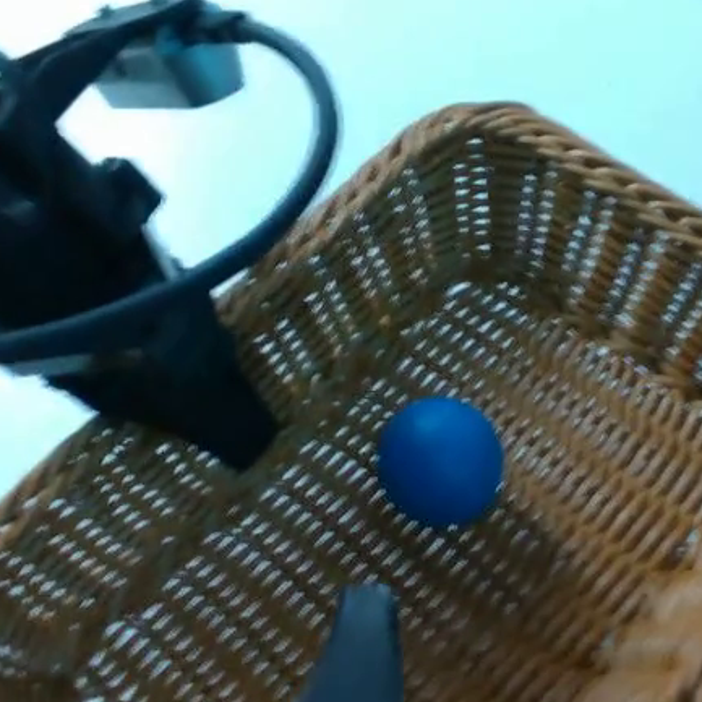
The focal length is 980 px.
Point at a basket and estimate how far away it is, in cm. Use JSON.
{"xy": [140, 602], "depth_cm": 39.0}
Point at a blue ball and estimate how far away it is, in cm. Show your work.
Pixel: (440, 467)
Opposite edges: (440, 398), (440, 526)
Size in pixels = 526 - 398 = 128 px
Actual size ≈ 4.8 cm
Depth = focal length * actual size / size in pixels = 980 * 4.8 / 128 = 36.8 cm
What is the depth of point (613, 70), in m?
0.580
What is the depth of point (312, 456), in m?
0.416
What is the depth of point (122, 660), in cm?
38.0
